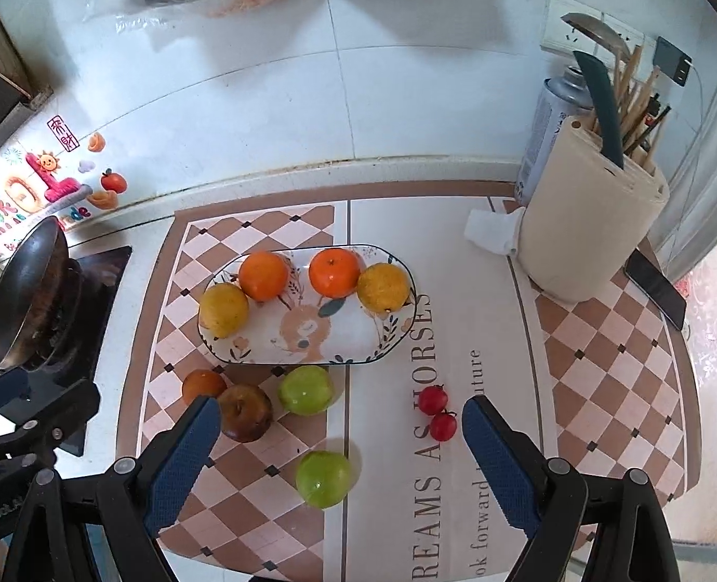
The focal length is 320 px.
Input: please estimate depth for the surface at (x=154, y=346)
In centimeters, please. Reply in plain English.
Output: 39.7 centimeters.
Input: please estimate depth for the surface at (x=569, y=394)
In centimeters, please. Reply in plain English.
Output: 31.6 centimeters.
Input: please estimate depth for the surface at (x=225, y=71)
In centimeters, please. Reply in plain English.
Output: 31.9 centimeters.
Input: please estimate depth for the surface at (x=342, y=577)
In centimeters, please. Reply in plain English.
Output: 24.0 centimeters.
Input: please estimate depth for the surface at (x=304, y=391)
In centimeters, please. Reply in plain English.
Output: 30.5 centimeters.
